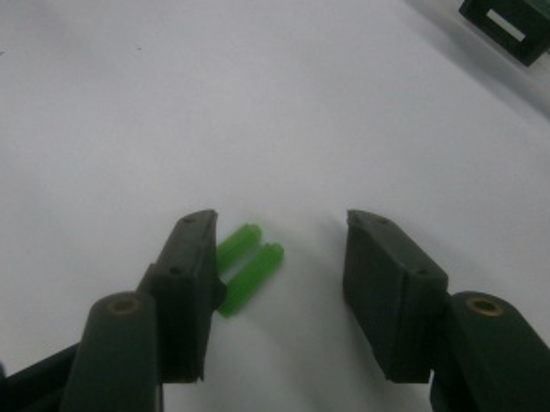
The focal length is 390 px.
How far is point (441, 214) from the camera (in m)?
0.111
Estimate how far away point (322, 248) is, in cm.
11.3
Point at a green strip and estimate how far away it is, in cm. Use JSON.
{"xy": [243, 284], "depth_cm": 11.2}
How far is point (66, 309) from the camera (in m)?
0.117
